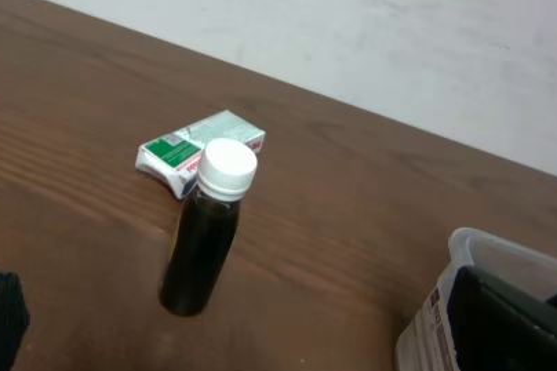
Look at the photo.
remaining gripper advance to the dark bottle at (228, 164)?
About 129 millimeters

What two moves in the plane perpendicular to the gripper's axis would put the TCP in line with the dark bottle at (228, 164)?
Right: 1 millimeter, then down: 44 millimeters

